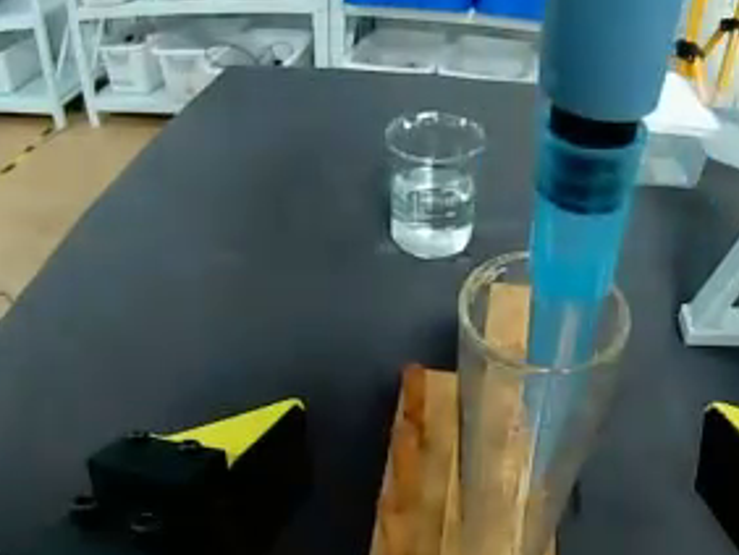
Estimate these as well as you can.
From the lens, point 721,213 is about 40.3 centimeters away.
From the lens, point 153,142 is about 53.0 centimeters away.
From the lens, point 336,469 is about 27.0 centimeters away.
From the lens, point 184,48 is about 198.0 centimeters away.
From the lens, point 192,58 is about 188.5 centimeters away.
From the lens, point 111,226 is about 42.9 centimeters away.
